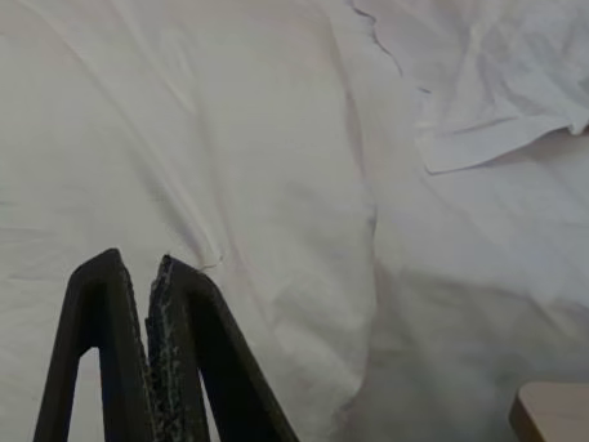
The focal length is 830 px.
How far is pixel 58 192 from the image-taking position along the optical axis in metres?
0.456

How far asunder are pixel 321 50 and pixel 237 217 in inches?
6.40

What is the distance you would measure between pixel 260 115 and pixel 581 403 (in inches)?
9.73

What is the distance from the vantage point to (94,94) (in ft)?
1.647

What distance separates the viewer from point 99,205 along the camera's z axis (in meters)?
0.459

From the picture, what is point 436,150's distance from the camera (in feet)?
2.036

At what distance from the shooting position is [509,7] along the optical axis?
677 mm

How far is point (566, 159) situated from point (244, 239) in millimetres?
266

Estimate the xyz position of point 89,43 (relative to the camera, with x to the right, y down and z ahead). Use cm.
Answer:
(-13.5, -11.8, 55.1)

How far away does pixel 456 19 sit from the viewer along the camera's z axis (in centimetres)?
75.0

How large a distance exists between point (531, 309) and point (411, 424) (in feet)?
0.334

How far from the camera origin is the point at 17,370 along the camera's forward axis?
16.36 inches

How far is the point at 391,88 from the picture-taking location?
2.463 feet

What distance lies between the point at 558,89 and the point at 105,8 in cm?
31.7

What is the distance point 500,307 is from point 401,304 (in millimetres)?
60

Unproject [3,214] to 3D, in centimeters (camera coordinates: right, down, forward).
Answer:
(-15.9, -0.5, 44.2)

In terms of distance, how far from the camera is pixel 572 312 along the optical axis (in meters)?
0.557

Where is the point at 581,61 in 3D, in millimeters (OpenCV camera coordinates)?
(186, -105, 644)
